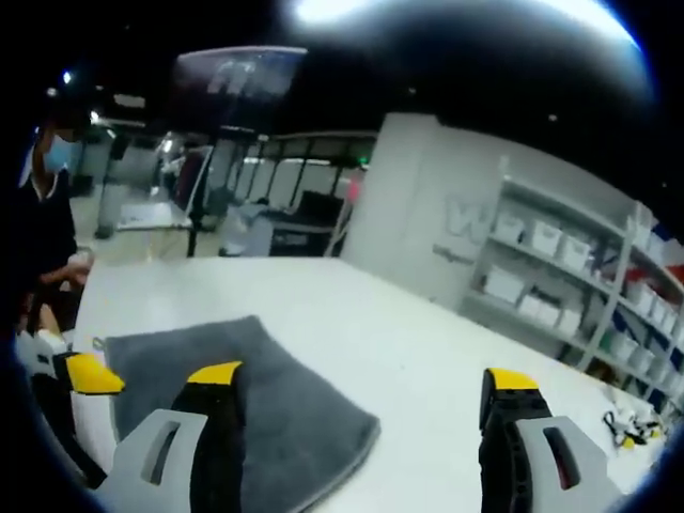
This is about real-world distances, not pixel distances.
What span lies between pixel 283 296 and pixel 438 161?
2.609 meters

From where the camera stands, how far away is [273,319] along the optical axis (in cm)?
49.4

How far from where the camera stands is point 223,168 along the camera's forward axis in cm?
479.6

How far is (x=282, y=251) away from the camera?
7.889 ft

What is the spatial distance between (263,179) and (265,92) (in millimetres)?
4923

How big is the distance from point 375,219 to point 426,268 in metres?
0.868

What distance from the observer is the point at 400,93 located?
224.3 cm

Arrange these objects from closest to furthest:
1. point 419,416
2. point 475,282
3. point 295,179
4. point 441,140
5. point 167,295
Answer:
1. point 419,416
2. point 167,295
3. point 475,282
4. point 441,140
5. point 295,179

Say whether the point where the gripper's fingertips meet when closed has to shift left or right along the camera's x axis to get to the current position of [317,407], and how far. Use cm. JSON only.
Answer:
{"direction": "left", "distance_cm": 6.5}

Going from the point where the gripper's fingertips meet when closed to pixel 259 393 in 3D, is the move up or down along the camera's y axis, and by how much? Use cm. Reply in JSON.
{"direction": "down", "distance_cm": 12.6}

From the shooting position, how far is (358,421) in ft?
0.892

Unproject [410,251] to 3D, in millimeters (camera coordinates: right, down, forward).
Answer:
(671, -179, 2694)

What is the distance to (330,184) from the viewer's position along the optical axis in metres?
3.835

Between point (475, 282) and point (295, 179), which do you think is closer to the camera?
point (475, 282)

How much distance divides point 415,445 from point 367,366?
0.200 metres

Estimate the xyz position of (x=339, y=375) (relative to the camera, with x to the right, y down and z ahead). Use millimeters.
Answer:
(-29, 199, 381)

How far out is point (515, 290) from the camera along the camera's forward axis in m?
1.780

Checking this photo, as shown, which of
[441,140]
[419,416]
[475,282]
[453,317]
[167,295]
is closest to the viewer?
[419,416]

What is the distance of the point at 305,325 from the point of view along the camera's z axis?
0.514 meters

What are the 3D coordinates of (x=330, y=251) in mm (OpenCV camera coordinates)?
(-315, -189, 2903)

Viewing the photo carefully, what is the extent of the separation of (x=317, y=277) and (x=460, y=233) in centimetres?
206.7

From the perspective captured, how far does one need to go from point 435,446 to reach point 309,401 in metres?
0.209

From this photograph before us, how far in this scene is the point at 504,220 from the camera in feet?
5.705

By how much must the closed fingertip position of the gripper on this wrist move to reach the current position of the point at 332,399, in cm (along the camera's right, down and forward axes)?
(-4.5, 14.7, 17.6)

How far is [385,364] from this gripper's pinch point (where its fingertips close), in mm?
363

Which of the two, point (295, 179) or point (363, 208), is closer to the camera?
point (363, 208)
